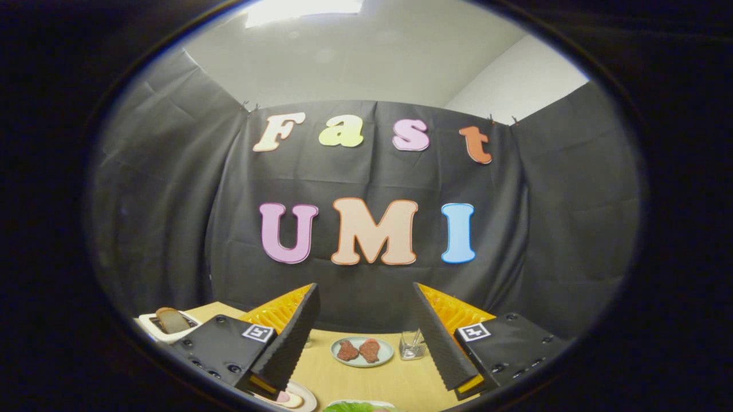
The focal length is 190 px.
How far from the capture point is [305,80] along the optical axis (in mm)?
1511

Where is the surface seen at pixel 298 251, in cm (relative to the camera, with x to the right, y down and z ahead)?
(-31.8, 19.0, 75.9)

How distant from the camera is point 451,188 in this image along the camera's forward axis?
81.8 centimetres

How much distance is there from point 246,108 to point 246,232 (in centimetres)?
120.7

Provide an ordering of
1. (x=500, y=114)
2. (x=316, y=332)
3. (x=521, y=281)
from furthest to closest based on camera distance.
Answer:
(x=500, y=114)
(x=521, y=281)
(x=316, y=332)

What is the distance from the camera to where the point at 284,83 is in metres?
1.491

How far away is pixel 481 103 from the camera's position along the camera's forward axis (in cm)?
125.3

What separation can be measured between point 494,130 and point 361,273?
4.011ft

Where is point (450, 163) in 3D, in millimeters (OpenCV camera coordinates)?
(391, -284, 843)

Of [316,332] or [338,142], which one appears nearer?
[316,332]

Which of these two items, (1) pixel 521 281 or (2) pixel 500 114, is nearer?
(1) pixel 521 281

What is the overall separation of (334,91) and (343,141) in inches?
60.99

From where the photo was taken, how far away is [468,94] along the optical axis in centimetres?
143.7

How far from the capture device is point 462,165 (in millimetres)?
842

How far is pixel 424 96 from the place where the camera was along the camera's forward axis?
5.968ft

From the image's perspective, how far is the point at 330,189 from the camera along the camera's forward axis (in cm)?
81.2

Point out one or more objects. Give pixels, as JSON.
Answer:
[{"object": "toaster", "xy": [148, 326]}]

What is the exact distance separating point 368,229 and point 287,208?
390 mm
